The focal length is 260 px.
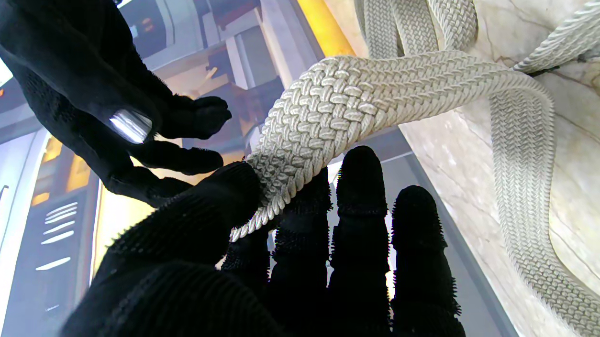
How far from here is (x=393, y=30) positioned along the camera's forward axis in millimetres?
289

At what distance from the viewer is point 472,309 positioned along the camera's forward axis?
1.166 ft

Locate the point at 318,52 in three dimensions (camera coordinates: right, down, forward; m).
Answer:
(0.042, -0.262, 0.603)

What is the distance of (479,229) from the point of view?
33.5cm

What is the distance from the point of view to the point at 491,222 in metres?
0.297

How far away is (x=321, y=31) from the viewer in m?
0.627

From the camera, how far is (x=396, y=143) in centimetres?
49.3

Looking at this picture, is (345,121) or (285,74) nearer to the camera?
(345,121)

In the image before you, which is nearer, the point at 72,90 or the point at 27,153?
the point at 72,90

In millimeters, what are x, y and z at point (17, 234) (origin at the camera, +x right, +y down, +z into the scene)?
(-632, 147, 555)

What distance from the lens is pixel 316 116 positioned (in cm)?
8.9

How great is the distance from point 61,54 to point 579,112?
0.870 ft

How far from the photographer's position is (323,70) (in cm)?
9.0

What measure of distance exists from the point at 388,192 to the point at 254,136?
0.284 metres

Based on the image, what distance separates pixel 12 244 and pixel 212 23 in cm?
71.7

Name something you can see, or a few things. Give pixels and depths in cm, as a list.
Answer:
- belt [358,97]: 8.6 cm

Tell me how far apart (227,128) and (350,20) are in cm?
32.8

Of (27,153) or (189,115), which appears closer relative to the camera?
(189,115)
